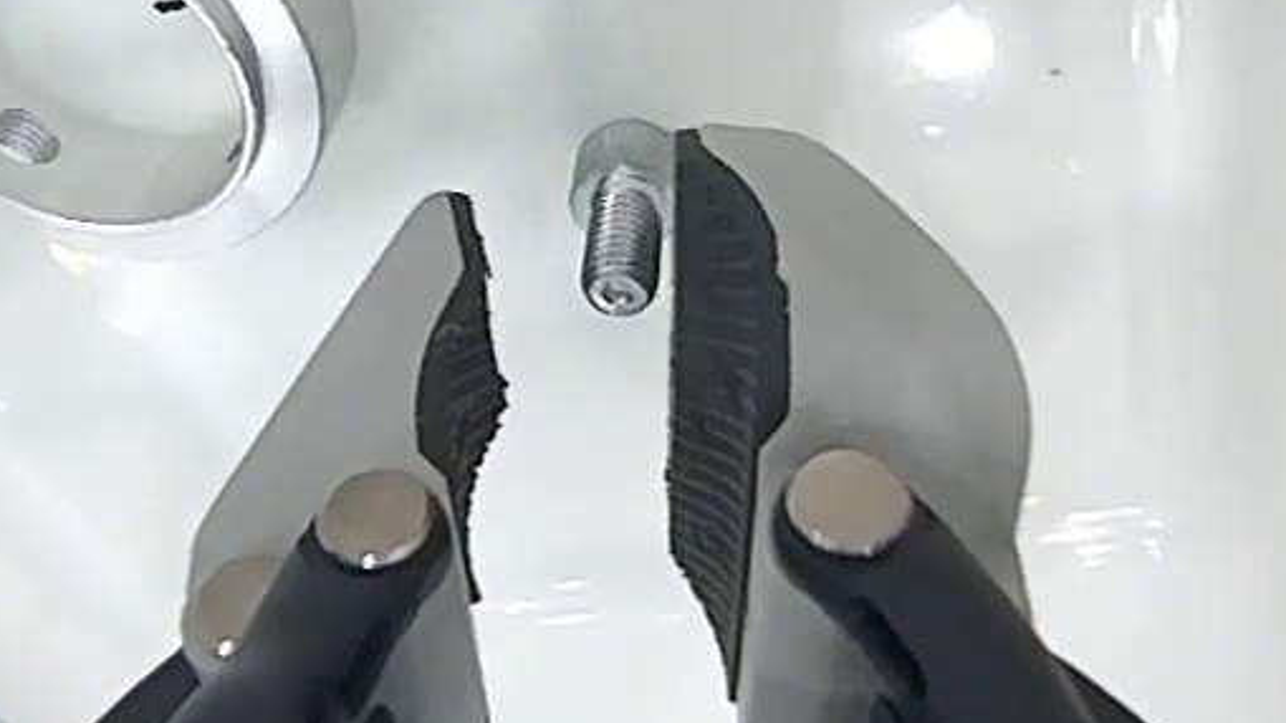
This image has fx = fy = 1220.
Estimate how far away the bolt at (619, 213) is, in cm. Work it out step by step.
True size ≈ 2.2 cm
Edge pixels: (614, 317), (625, 120)
Size in pixels = √((625 - 614)² + (317 - 120)²) = 197 px
Distance = focal length · true size / size in pixels = 1220 · 2.2 / 197 = 13.6 cm
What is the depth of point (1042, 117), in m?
0.127
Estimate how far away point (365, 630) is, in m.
0.079
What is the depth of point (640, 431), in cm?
16.4
